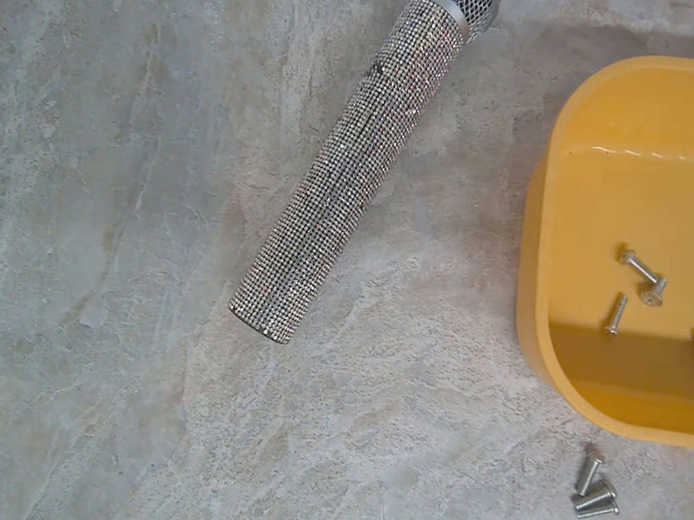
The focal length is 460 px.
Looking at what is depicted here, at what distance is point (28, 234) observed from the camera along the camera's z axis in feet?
0.915

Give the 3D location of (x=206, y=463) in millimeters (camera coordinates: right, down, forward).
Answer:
(-79, 109, 256)

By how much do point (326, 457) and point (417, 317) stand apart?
0.090 meters

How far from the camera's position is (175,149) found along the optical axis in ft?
0.925

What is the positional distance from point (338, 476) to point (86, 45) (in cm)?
28.5

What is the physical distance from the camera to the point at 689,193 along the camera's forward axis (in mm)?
259

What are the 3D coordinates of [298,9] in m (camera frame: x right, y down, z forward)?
(-0.029, -0.142, 0.290)

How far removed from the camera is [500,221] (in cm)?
26.7

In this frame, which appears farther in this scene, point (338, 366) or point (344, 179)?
point (338, 366)

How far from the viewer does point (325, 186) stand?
0.238 metres

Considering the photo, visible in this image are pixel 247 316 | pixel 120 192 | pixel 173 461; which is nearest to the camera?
pixel 247 316

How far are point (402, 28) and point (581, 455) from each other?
0.239 m

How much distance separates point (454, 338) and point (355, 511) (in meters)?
0.106

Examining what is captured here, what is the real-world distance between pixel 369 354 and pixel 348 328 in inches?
0.73

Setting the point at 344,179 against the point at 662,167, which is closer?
the point at 344,179

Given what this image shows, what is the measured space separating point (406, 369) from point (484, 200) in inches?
4.07

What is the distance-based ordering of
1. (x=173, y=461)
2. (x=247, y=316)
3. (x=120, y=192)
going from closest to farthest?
1. (x=247, y=316)
2. (x=173, y=461)
3. (x=120, y=192)

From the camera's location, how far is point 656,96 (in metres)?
0.226

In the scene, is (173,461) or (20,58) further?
(20,58)

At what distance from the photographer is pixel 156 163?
0.281 meters

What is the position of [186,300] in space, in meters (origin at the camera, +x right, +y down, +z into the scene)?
(-0.093, 0.023, 0.269)

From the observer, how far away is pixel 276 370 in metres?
0.261

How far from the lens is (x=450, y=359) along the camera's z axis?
10.13 inches
